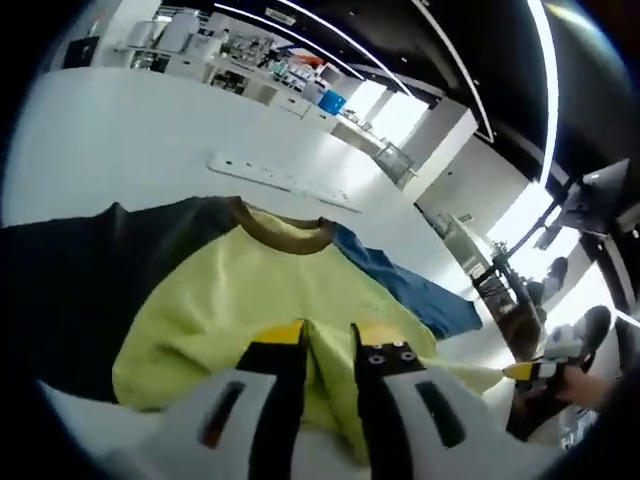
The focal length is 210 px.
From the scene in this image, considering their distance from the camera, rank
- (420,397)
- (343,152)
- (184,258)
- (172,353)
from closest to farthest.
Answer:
(420,397) < (172,353) < (184,258) < (343,152)

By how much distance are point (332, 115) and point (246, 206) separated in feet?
7.49

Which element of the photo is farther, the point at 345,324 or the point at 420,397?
the point at 345,324

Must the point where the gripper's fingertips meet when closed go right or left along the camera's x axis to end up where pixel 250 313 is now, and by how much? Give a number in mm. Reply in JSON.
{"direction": "left", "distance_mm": 55}

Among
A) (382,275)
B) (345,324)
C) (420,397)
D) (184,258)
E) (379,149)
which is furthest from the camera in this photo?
(379,149)

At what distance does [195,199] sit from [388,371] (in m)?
0.21

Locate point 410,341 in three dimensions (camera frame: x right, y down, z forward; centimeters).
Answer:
(9.7, 12.6, 21.2)

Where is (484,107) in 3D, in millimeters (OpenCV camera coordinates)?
(2902, -2360, 2522)

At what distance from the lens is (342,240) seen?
0.28 metres

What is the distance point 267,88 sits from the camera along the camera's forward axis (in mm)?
1860

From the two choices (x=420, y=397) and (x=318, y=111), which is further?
(x=318, y=111)

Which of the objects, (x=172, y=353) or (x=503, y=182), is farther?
(x=503, y=182)

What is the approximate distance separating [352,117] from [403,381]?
5.32 metres

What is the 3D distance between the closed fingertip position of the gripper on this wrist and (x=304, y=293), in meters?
0.07

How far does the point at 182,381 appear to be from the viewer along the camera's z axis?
0.246ft

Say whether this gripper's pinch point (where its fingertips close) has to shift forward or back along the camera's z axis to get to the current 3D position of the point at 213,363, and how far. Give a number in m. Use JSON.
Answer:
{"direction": "back", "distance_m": 0.037}

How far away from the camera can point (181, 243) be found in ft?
0.46

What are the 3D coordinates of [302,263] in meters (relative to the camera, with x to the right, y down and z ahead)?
(-0.026, 0.029, 0.215)

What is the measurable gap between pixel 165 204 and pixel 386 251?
332mm

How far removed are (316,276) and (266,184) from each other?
157 mm

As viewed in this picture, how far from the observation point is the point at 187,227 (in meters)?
0.15

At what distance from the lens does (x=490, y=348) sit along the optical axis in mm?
331

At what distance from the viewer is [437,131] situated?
3.42m

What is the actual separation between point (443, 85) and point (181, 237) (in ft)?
15.99

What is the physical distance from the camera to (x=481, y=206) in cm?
369.4

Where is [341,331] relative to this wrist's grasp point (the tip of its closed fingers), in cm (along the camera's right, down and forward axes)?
(1.5, 3.7, 5.1)

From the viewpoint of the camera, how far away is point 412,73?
11.502 ft
